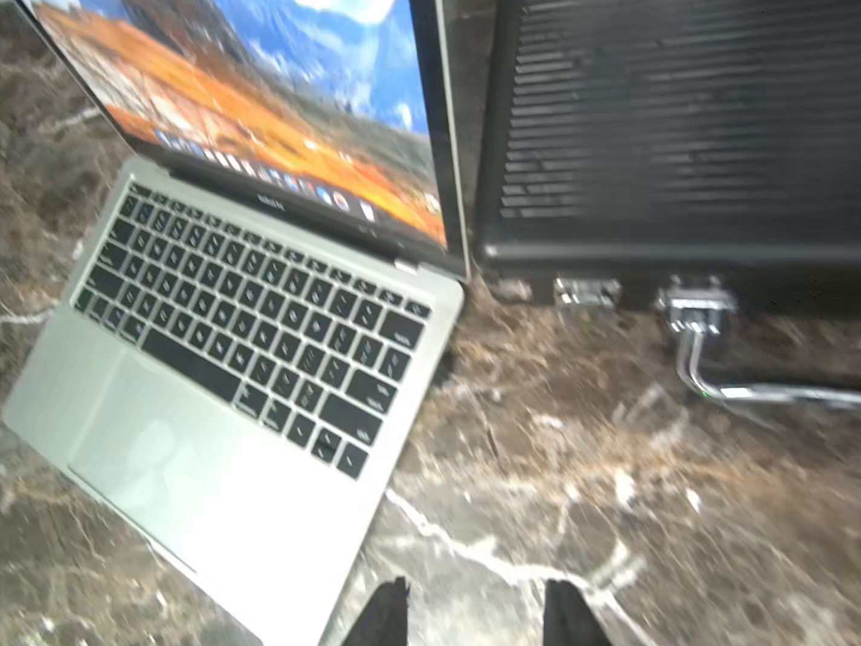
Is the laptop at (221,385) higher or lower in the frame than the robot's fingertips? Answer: In the frame, the laptop at (221,385) appears higher than the robot's fingertips.
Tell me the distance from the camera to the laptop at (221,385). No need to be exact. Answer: That's 26 centimetres.
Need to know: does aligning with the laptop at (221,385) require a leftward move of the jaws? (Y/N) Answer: Y
